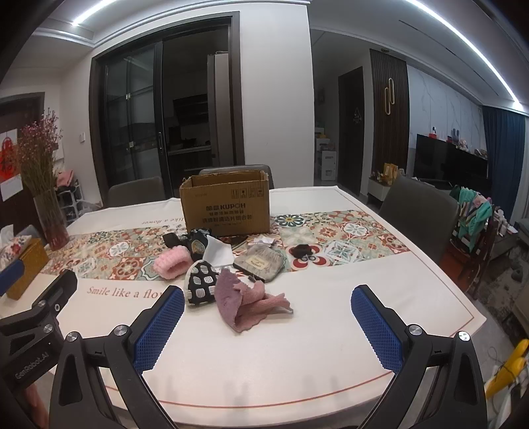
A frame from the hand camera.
Input: Which way, left or right, should the open cardboard box at (226,206) be dragged across the image to reach the patterned runner at (347,237)?
Output: right
Input: Please say whether the patterned runner at (347,237) appears left or right of the label at (259,261) in the photo.
Output: right
Input: I'm curious, is the open cardboard box at (226,206) wider than 550 mm?
Output: no
